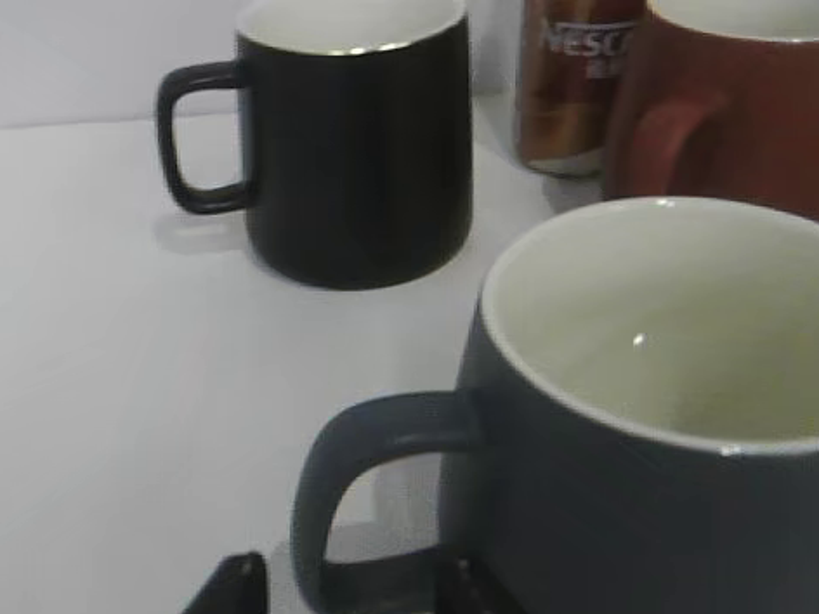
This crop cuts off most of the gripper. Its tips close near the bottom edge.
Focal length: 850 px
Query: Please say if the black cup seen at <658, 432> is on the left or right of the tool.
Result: right
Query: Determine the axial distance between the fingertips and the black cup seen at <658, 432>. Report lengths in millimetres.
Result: 20
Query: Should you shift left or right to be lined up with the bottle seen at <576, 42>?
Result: right
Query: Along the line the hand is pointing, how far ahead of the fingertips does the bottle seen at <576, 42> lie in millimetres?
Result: 266
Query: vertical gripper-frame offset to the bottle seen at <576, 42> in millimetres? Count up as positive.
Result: 78
